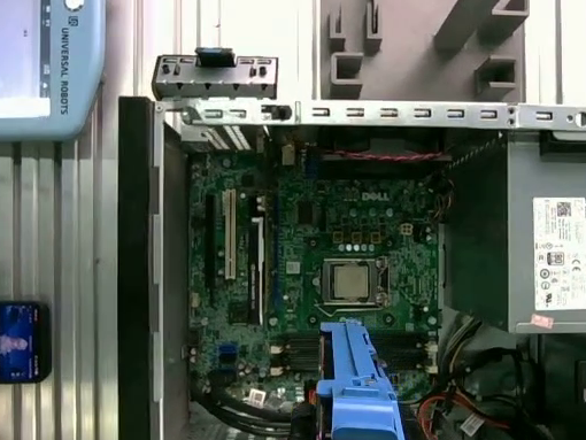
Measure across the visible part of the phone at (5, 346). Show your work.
Real span: about 7.9 cm
Endpoints: (5, 301), (5, 383)
Apparent span = 383 - 301 = 82 px
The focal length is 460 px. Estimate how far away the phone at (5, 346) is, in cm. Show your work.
Distance from the camera = focal length * real span / apparent span = 460 * 7.9 / 82 = 44.3 cm
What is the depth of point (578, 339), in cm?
33.5
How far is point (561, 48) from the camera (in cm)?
47.8
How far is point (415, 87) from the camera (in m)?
0.46
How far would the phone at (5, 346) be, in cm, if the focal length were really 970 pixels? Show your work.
Distance from the camera = focal length * real span / apparent span = 970 * 7.9 / 82 = 93.5 cm
